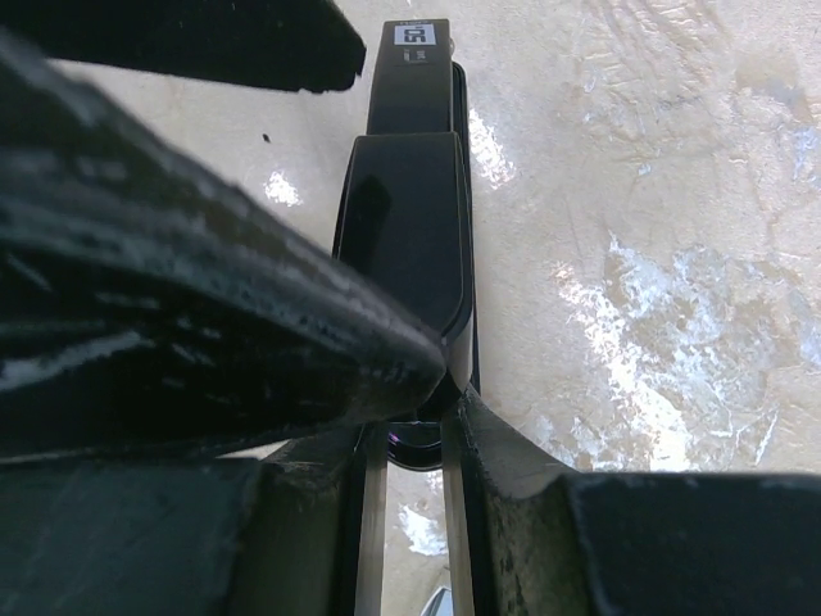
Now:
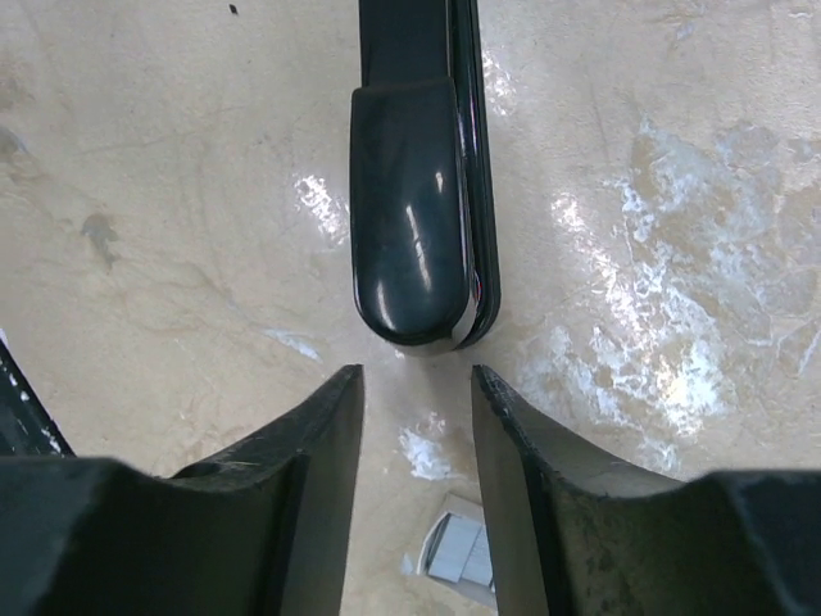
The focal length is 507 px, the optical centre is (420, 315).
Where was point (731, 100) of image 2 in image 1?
[686, 226]
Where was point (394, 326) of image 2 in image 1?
moved
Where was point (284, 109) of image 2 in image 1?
[305, 221]
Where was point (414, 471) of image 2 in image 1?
[412, 547]
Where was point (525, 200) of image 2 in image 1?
[513, 305]
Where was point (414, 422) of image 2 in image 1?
[413, 500]
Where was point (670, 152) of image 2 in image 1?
[636, 267]
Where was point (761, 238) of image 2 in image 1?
[717, 342]
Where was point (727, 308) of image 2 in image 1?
[691, 403]
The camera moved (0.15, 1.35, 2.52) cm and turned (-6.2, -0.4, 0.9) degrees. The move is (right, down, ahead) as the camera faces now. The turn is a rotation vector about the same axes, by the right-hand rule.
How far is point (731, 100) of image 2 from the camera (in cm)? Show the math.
Match in image 1: (686, 226)
Lens distortion: small
Without the rotation = (686, 226) rotated by (6.2, 0.4, -0.9) degrees = (696, 163)
Disparity in y = 163 - 100 = 63 px
Pixels from centre = 163 - 315 = -152 px
Depth = (focal length * move down - pixels from centre * move ahead) / disparity = (507 * 1.35 - (-152) * 2.52) / 63 = (684.45 - (-383.04)) / 63 = 1067.49 / 63 = 16.9 cm
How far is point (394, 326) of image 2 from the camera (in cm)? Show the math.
Match in image 1: it moved, so can't triangulate
Depth: about 12.0 cm
